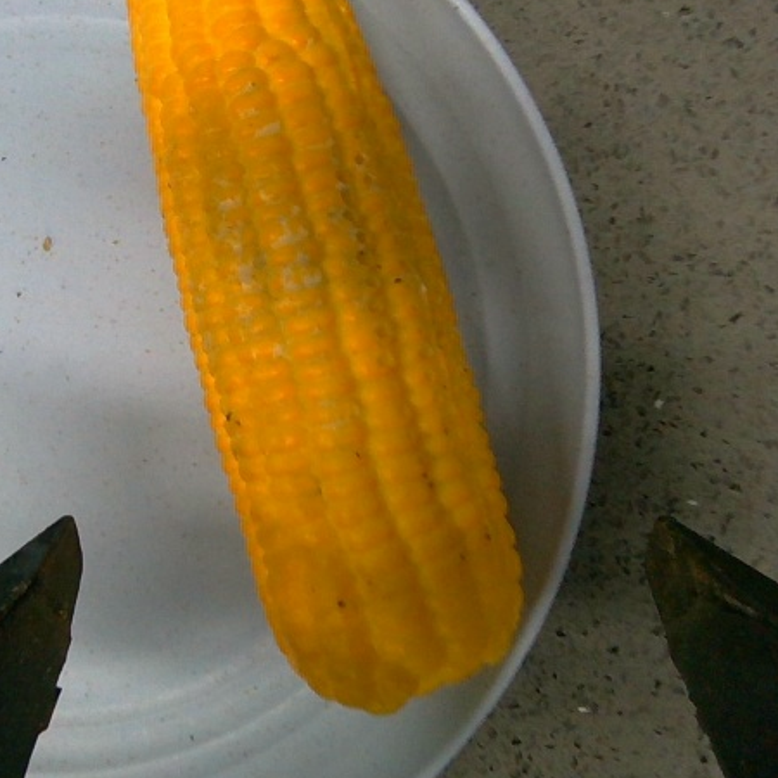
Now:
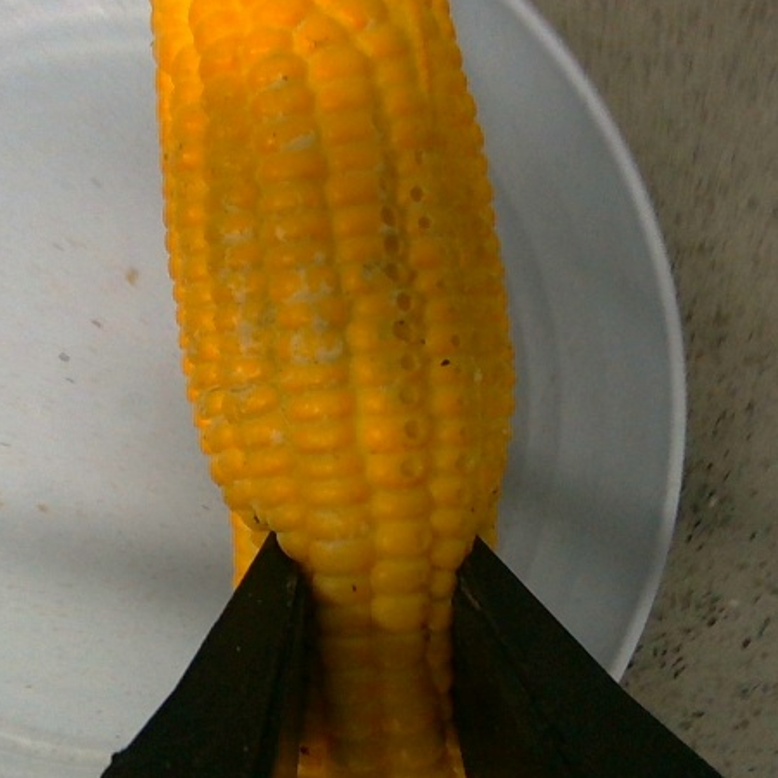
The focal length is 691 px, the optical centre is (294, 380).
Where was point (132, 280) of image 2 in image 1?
[47, 248]
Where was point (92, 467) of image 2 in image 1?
[30, 434]
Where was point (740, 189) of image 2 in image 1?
[649, 85]
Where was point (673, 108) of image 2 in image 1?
[570, 13]
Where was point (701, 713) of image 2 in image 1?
hidden
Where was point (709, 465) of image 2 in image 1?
[650, 366]
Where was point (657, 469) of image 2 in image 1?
[577, 364]
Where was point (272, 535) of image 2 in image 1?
on the gripper
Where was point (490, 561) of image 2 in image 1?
on the gripper
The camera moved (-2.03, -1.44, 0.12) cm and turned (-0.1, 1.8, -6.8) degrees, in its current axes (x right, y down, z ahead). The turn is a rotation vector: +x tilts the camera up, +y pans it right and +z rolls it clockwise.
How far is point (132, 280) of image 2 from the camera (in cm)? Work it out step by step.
Same point in image 1: (47, 248)
Lens distortion: small
With the camera's turn undone = (47, 248) rotated by (0.1, -1.8, 6.8) degrees = (40, 215)
Disparity in x = 40 - 132 = -92 px
Pixels from centre = 40 - 294 = -254 px
Depth = (focal length · move right - pixels from centre · move ahead) / disparity = (691 · (-2.03) - (-254) · 0.12) / (-92) = (-1402.73 - (-30.48)) / (-92) = -1372.25 / (-92) = 14.9 cm
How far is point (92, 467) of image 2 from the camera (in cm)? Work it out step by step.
Same point in image 1: (30, 434)
Lens distortion: small
With the camera's turn undone = (30, 434) rotated by (0.1, -1.8, 6.8) degrees = (0, 400)
Disparity in x = 0 - 92 = -92 px
Pixels from centre = 0 - 294 = -294 px
Depth = (focal length · move right - pixels from centre · move ahead) / disparity = (691 · (-2.03) - (-294) · 0.12) / (-92) = (-1402.73 - (-35.28)) / (-92) = -1367.45 / (-92) = 14.9 cm
